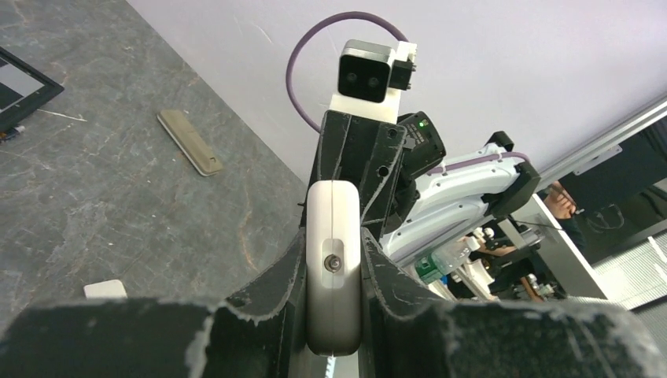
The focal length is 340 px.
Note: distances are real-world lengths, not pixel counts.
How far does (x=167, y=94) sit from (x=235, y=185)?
21.1cm

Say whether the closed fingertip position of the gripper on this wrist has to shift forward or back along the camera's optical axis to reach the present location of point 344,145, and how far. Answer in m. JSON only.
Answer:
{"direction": "forward", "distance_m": 0.119}

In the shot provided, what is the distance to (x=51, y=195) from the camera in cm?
35.9

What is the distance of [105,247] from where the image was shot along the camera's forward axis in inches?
14.58

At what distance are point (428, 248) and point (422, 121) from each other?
0.589 m

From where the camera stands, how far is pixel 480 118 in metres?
0.765

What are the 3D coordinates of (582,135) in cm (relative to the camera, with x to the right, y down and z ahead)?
(54.8, -12.2, 75.7)

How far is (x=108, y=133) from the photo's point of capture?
463 millimetres

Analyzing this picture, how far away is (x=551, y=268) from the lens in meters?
1.011

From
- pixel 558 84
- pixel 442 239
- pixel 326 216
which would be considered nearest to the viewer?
pixel 326 216

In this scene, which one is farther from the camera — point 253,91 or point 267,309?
point 253,91

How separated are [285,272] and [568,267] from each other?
1132 millimetres

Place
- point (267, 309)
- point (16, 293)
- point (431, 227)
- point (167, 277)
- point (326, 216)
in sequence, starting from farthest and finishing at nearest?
point (431, 227)
point (167, 277)
point (16, 293)
point (326, 216)
point (267, 309)

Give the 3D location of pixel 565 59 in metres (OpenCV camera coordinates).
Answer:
(0.466, -0.269, 0.693)

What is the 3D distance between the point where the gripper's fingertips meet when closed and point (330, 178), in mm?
104

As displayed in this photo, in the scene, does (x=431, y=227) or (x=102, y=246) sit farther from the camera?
(x=431, y=227)

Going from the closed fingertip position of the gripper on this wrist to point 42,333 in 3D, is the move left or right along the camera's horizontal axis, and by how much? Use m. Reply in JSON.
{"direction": "left", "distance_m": 0.028}

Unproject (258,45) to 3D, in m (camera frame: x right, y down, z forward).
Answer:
(-0.178, -0.319, 0.747)

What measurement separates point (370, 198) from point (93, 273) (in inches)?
11.99

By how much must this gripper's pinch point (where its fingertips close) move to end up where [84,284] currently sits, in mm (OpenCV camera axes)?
(-250, 75, 184)

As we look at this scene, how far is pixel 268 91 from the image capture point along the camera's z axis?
0.788 m

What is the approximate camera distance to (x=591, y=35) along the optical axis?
2.196 feet

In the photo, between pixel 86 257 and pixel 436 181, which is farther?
pixel 436 181

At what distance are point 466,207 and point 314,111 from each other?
1.393 ft

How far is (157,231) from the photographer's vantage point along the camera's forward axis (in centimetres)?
43.4

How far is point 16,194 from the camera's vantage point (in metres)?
0.335

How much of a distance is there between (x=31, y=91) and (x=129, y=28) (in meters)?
0.332
